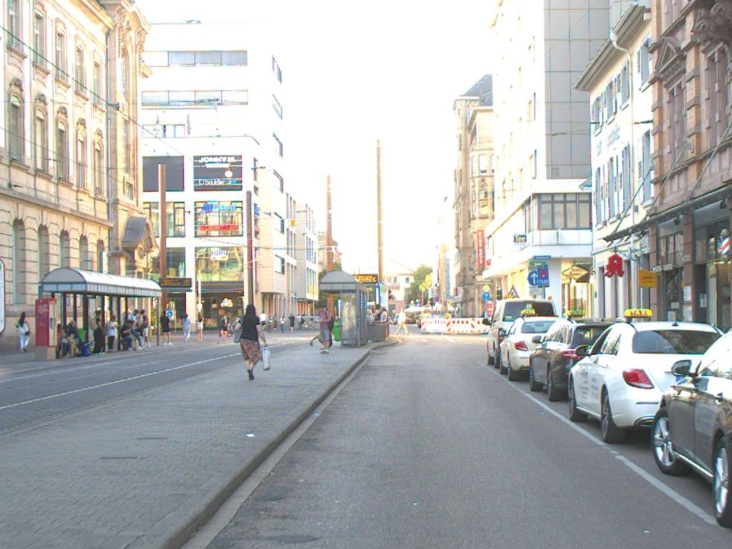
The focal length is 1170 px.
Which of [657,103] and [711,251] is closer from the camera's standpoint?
[711,251]

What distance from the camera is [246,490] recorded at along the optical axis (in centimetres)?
1041

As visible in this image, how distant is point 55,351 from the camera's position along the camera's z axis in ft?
133

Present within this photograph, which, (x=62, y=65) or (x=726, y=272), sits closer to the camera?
(x=726, y=272)

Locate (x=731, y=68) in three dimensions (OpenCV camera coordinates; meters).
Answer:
(7.96, -4.28, 25.27)

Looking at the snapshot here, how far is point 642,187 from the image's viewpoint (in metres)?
34.1

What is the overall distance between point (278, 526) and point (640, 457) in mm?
5718

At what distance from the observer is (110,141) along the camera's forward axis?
6690 cm

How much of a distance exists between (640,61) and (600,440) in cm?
2450

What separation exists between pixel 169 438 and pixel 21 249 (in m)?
41.0

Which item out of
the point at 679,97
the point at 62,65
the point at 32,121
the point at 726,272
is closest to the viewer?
the point at 726,272

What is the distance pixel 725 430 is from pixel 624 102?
3227 centimetres

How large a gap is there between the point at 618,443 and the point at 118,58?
2258 inches

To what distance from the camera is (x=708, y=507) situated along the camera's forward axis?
9481mm

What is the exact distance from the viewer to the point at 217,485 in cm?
983

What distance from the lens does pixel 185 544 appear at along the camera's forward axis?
7.73 m

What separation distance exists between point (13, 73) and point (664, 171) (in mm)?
29896

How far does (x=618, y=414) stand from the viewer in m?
13.9

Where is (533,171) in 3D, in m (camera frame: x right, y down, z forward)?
(9.75, -5.74, 68.01)

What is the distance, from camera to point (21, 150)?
52249 mm

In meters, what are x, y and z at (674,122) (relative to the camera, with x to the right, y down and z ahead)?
(8.68, -4.08, 32.73)

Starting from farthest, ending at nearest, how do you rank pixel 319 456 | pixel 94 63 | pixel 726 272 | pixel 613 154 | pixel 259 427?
pixel 94 63 → pixel 613 154 → pixel 726 272 → pixel 259 427 → pixel 319 456
